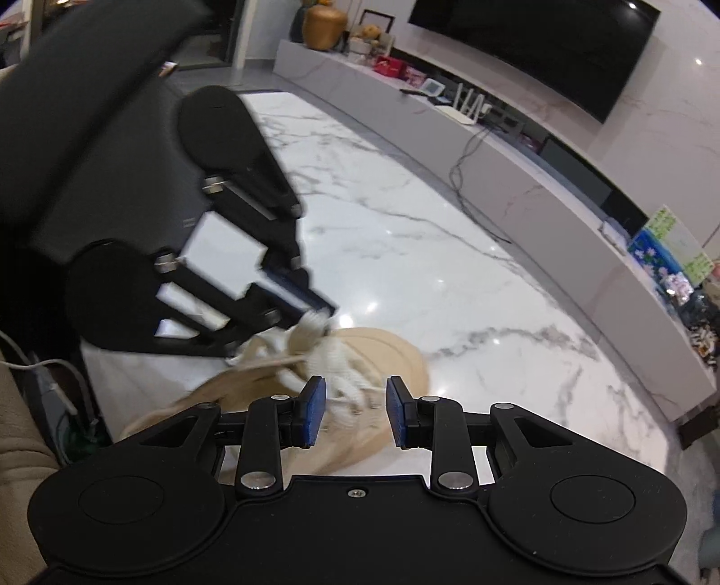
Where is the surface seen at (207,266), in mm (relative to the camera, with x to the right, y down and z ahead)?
(-159, -40, 331)

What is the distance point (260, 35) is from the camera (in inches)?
78.13

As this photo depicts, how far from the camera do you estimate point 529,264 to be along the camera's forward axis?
4.397ft

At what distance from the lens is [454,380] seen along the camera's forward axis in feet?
1.080

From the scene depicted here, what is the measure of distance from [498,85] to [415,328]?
5.332ft

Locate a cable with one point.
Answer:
(459, 191)

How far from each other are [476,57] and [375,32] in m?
0.728

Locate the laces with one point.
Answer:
[344,367]

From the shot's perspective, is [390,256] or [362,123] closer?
[390,256]

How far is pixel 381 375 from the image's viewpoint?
0.776ft

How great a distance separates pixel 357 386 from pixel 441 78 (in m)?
1.941

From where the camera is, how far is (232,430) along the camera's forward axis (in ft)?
0.297

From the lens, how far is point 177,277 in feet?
0.403

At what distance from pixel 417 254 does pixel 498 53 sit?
4.742 feet

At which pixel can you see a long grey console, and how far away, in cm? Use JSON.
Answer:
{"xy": [517, 179], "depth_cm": 126.8}

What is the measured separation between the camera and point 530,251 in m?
1.352

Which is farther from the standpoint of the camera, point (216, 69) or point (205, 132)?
point (216, 69)

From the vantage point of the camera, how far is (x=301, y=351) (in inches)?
7.73

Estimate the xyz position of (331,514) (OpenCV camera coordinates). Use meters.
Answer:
(-0.004, 0.034, 0.047)

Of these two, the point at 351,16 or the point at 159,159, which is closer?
the point at 159,159

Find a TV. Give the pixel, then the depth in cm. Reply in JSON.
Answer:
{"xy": [541, 46], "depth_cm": 98.7}
